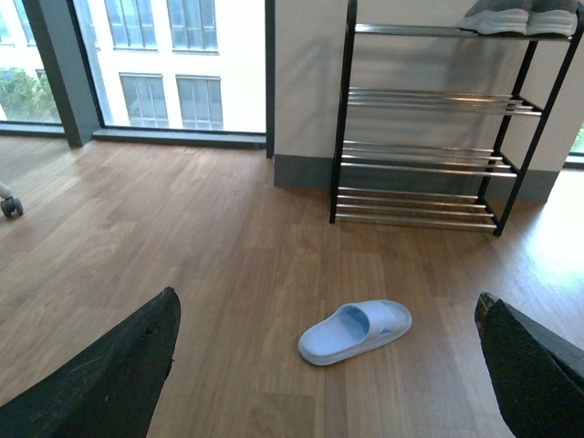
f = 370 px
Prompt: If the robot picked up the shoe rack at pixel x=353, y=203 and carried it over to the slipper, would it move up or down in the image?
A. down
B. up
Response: A

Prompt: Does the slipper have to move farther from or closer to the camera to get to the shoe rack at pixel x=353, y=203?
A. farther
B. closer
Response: A

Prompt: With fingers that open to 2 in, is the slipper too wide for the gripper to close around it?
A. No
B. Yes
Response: B

